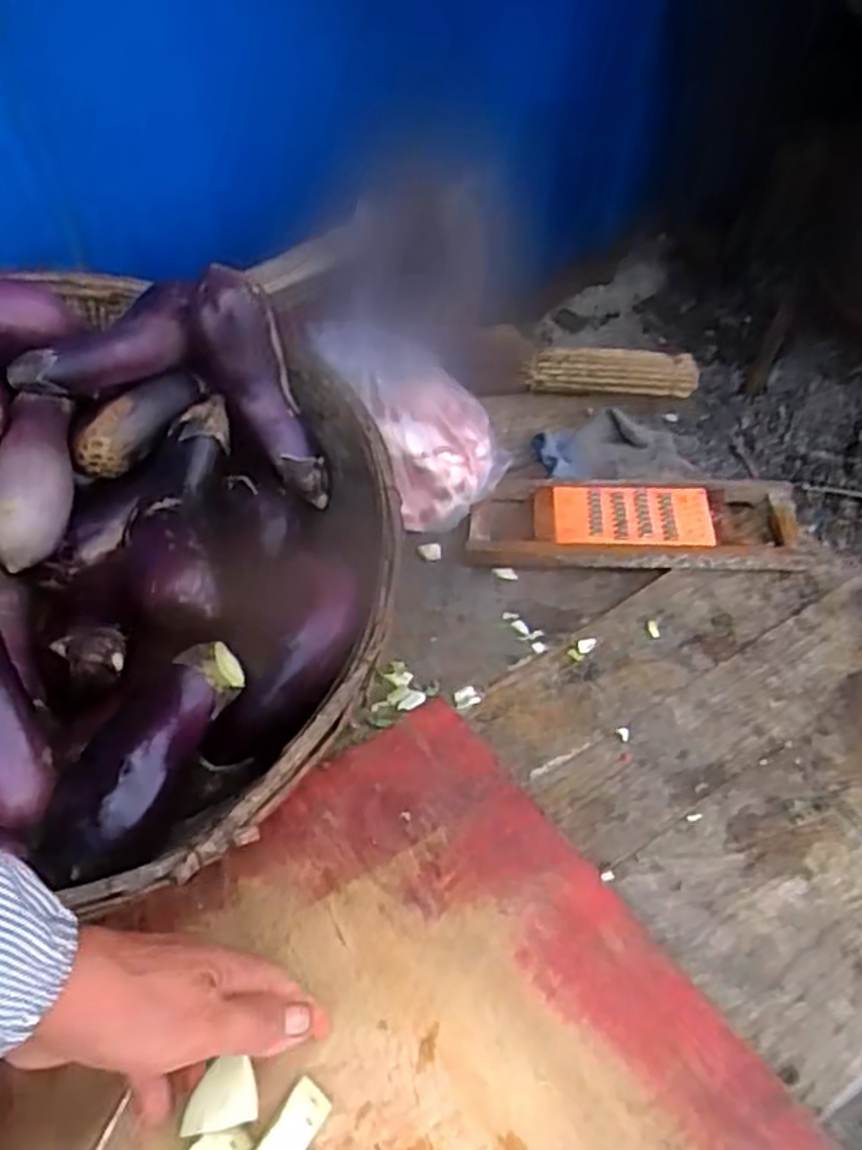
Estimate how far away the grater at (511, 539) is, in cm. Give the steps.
Edge pixels: (469, 522), (800, 526)
Actual span ≈ 27.2 cm
Apparent span = √((800 - 469)² + (526 - 522)²) = 331 px
Focal length ≈ 900 px
Distance = focal length × actual span / apparent span = 900 × 27.2 / 331 = 74.0 cm
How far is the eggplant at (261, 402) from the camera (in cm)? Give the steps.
Edge pixels: (229, 268), (311, 505)
Actual span ≈ 18.7 cm
Apparent span = √((311 - 229)² + (505 - 268)²) = 251 px
Distance = focal length × actual span / apparent span = 900 × 18.7 / 251 = 67.1 cm
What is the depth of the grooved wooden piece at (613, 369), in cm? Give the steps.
Edge pixels: (526, 369), (700, 376)
Actual span ≈ 17.1 cm
Apparent span = √((700 - 526)² + (376 - 369)²) = 174 px
Distance = focal length × actual span / apparent span = 900 × 17.1 / 174 = 88.4 cm
